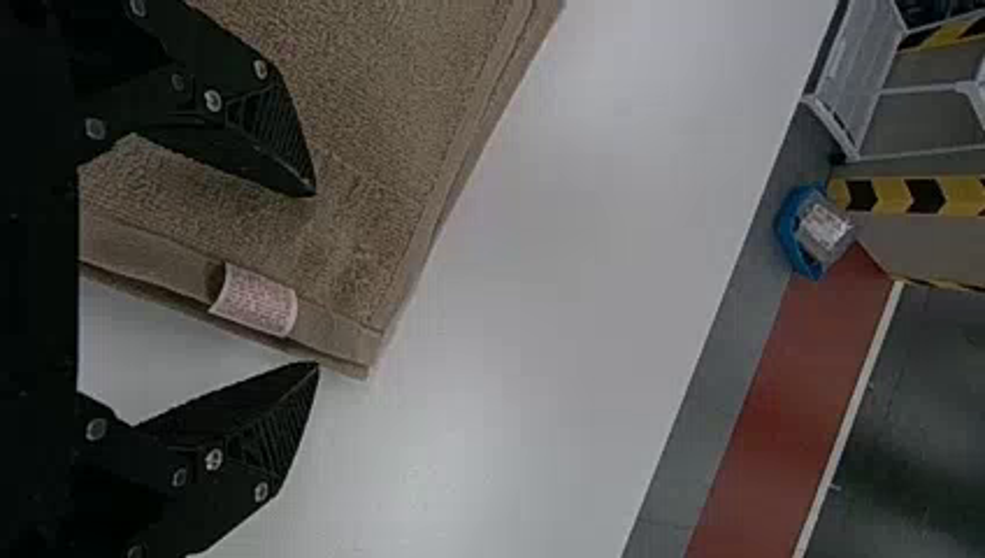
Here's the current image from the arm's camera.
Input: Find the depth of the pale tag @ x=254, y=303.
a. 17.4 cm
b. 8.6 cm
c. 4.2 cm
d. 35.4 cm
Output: a
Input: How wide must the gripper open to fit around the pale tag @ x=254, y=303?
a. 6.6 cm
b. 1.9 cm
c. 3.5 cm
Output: b
